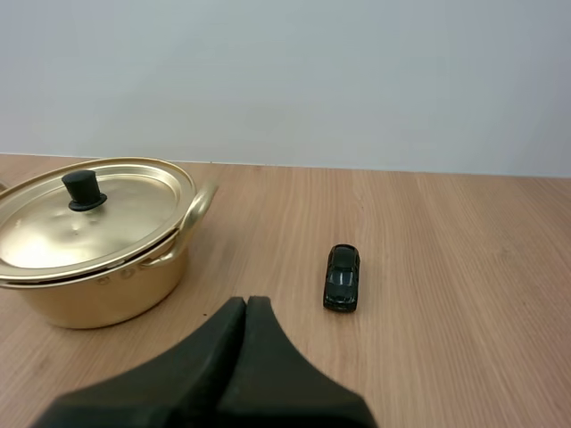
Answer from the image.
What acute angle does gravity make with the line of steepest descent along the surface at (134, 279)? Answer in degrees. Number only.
13
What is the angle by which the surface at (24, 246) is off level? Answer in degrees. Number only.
10
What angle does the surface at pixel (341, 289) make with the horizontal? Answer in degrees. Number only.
11
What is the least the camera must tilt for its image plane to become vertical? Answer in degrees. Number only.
34
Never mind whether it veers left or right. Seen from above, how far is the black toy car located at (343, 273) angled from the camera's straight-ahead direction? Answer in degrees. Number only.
12
